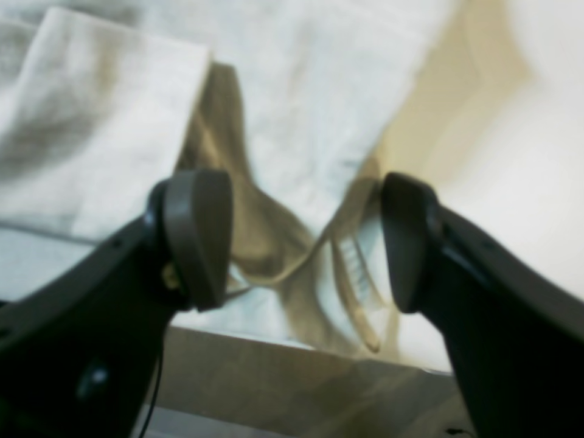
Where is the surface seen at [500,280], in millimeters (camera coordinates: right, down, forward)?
(40, 12, 62)

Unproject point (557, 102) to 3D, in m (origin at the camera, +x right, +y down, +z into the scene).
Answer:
(0.088, -0.038, 0.106)

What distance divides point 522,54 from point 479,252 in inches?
3.04

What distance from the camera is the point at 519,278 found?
0.062 metres

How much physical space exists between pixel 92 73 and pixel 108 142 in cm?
2.1

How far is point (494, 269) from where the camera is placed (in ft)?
0.210

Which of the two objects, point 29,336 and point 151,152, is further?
point 151,152

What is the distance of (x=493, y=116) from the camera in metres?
0.111

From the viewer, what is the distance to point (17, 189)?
12.0 centimetres

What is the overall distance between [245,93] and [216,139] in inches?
0.72

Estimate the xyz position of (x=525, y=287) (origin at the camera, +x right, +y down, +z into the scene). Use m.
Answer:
(0.043, 0.013, 0.059)

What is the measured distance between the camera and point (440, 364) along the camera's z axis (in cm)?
14.4

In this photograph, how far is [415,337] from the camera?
0.474 feet

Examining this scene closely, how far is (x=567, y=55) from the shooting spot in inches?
3.97

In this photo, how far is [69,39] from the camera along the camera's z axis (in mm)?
103

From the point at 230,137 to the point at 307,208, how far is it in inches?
1.44

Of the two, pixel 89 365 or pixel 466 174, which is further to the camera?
pixel 466 174

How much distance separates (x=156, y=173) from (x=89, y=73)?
3.6 centimetres

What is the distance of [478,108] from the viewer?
0.111m

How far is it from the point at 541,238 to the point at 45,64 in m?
0.177

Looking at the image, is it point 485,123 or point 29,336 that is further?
point 485,123
